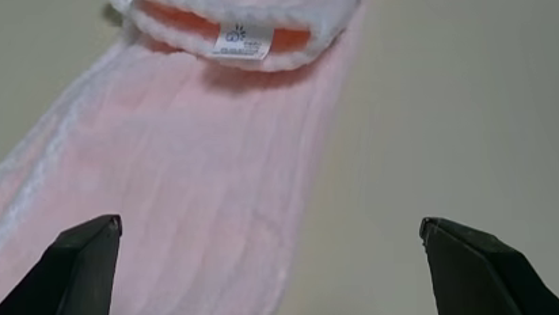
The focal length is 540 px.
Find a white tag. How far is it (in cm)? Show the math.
Pixel: (240, 41)
Opposite edges: (217, 39), (270, 43)
Size in pixels = √((270 − 217)² + (43 − 39)²) = 53 px
Actual size ≈ 2.5 cm
Distance = focal length × actual size / size in pixels = 540 × 2.5 / 53 = 25.5 cm
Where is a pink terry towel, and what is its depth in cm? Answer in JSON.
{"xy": [189, 135], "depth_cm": 23.3}
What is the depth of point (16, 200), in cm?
21.5
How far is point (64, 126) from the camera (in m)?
0.23
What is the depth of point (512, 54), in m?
0.28
